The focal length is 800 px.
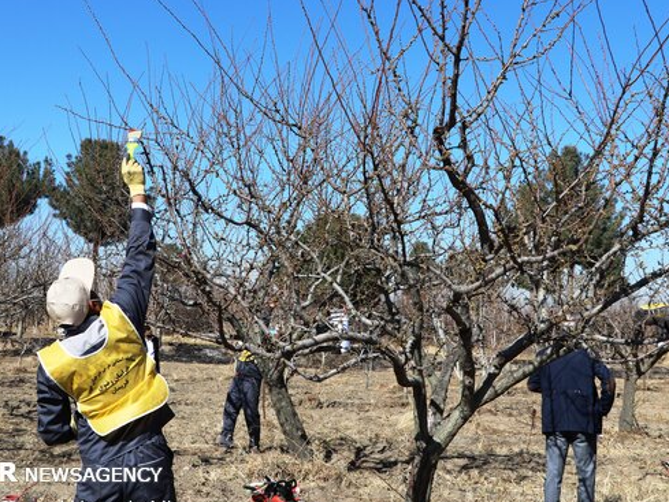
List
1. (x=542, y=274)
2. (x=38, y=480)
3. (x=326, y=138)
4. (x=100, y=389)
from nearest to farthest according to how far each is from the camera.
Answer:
1. (x=100, y=389)
2. (x=542, y=274)
3. (x=326, y=138)
4. (x=38, y=480)

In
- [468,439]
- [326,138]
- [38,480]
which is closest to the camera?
[326,138]

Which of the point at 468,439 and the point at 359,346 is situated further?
the point at 468,439

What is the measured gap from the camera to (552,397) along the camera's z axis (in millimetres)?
5602

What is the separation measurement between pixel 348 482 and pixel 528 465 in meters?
2.33

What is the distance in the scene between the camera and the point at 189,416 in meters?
11.8

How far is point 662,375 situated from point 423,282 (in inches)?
917

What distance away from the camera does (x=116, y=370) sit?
119 inches

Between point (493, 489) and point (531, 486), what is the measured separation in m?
0.45

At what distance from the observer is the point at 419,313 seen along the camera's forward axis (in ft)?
12.4

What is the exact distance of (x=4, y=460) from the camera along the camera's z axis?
7.84 m

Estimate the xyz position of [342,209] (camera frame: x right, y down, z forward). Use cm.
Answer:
(4, -21, 402)

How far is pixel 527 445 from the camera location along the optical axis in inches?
391

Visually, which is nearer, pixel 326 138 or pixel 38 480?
pixel 326 138

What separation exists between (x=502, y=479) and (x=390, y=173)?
5240 millimetres

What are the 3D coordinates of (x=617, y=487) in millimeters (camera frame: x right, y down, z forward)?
(2491, 2082, 7008)

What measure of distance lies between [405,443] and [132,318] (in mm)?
6774

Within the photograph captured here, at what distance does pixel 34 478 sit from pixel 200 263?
2855 mm

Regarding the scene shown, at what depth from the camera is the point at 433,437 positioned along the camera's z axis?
154 inches

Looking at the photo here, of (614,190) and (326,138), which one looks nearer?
(614,190)

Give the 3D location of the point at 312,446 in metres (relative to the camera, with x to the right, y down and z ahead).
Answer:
(-0.23, 2.06, 8.38)

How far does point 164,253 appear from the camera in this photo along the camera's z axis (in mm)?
5981

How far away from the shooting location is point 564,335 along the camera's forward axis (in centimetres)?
342
